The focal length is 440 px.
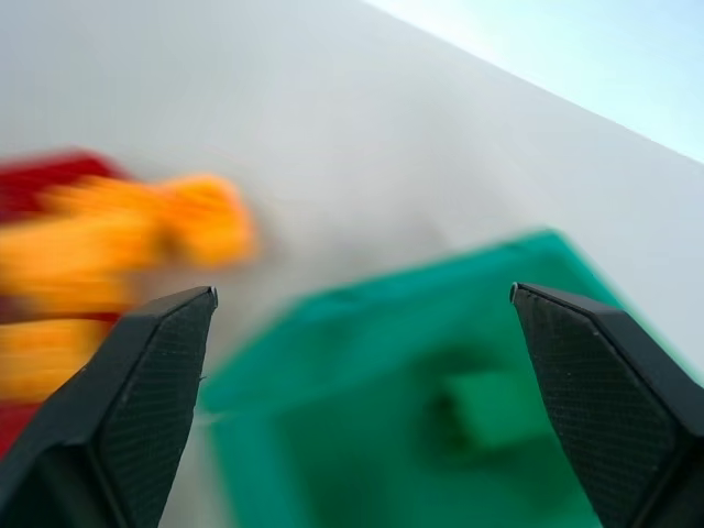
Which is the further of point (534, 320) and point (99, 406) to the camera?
point (534, 320)

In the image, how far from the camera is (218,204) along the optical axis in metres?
0.222

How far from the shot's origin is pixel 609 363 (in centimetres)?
6.6

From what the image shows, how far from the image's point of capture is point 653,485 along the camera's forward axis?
62mm

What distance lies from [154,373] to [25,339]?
14.1 centimetres

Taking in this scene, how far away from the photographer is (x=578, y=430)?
0.254ft

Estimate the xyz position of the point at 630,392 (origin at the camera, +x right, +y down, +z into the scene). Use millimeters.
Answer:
(42, 19, 63)

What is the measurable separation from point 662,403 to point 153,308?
0.083 meters

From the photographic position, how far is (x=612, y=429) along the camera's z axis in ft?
0.223

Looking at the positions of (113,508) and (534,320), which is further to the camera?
(534,320)

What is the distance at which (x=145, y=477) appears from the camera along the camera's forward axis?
6.6cm

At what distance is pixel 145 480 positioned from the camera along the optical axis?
0.217ft

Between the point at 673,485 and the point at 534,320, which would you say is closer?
the point at 673,485

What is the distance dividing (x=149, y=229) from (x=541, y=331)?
7.12 inches

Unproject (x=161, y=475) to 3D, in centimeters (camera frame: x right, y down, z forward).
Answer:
(-3.1, 3.5, 7.2)

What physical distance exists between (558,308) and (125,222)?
18.8 cm

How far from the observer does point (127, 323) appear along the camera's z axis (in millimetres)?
74

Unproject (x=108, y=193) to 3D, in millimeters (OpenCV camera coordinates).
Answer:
(-114, -34, 206)

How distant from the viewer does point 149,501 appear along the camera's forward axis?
0.221 feet

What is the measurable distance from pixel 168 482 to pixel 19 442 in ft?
0.092
